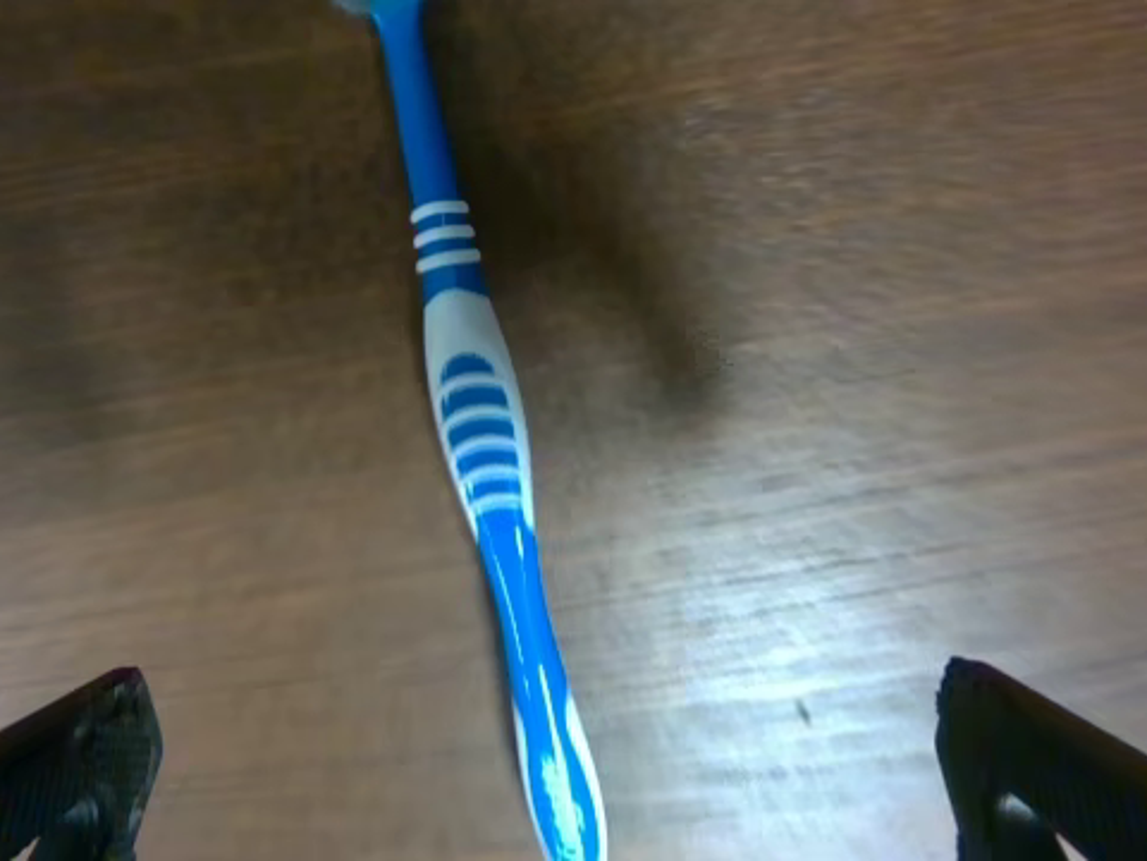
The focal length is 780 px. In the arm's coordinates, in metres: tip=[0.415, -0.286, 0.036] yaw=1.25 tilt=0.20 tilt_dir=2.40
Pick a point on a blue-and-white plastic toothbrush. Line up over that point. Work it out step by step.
Blue-and-white plastic toothbrush: at (481, 455)
Going straight down, the gripper lands at: (508, 582)
Gap right in the image ≈ -0.004 m
Gap up in the image ≈ 0.023 m
Image right, in the arm's axes = (cos(yaw), sin(yaw)) = (cos(1.25), sin(1.25)) = (0.315, 0.949)
Image up, in the arm's axes = (-sin(yaw), cos(yaw)) = (-0.949, 0.315)
Move = gap right · image right + gap up · image up = -0.004 · (0.315, 0.949) + 0.023 · (-0.949, 0.315) = (-0.023, 0.003) m
Goal = tip + move = (0.415, -0.286) + (-0.023, 0.003) = (0.392, -0.283) m
Length of the move = √((-0.023)² + 0.003²) = 0.023 m
Lined up already (within 0.02 m)? 0.023 ≥ 0.02, so no
